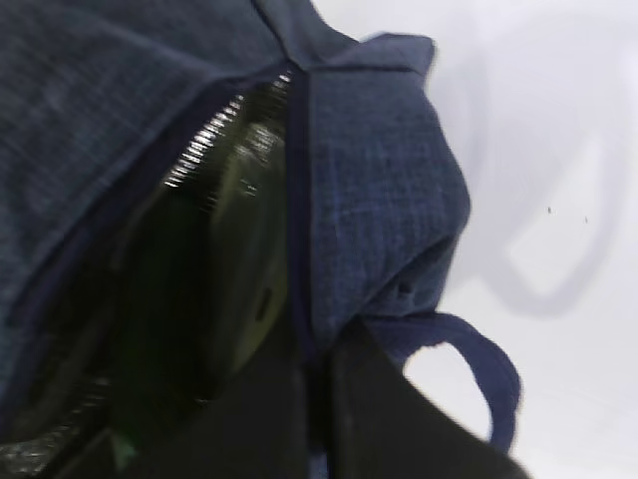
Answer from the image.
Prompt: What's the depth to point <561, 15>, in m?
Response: 0.327 meters

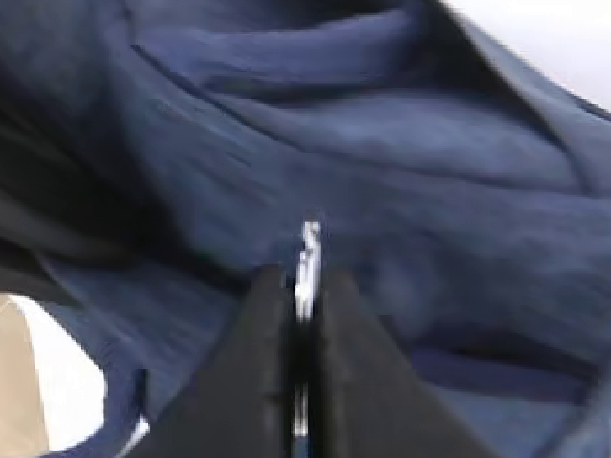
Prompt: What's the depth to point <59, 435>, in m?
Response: 0.426 meters

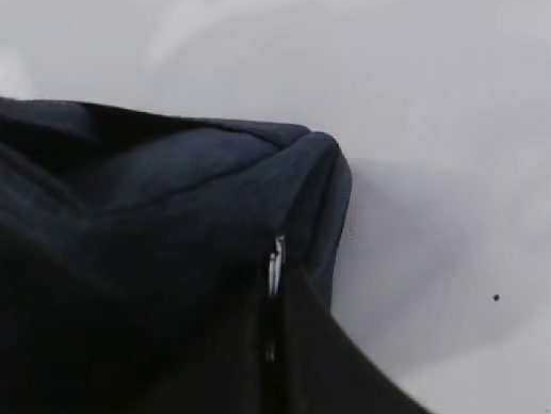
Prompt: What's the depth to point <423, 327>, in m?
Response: 0.208 meters

